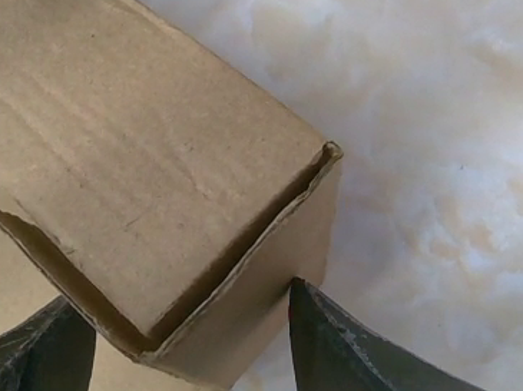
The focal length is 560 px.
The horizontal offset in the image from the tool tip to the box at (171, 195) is 0.3 cm to the left.
